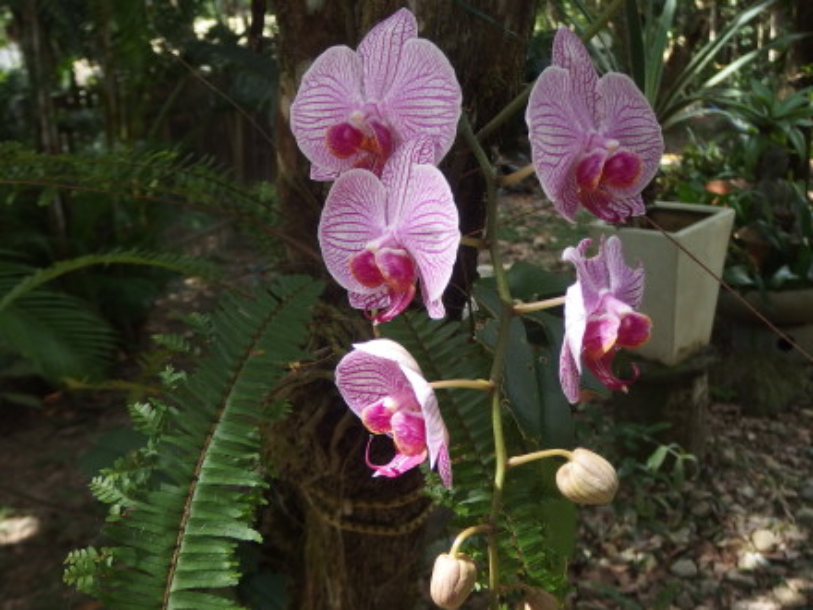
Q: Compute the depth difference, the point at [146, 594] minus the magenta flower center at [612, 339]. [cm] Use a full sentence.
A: Behind the magenta flower center at [612, 339], at a greater camera distance, sits the point at [146, 594], by 10.6cm.
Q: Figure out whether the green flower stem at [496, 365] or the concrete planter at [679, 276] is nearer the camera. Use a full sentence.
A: Looking at the concrete planter at [679, 276] and the green flower stem at [496, 365], what sits nearer the lens is the green flower stem.
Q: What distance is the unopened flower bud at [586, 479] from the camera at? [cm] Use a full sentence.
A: In camera coordinates, the unopened flower bud at [586, 479] has a depth of 64.1cm.
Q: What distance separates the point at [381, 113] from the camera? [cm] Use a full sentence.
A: From the viewpoint of this photo, the point at [381, 113] is 70.6cm away.
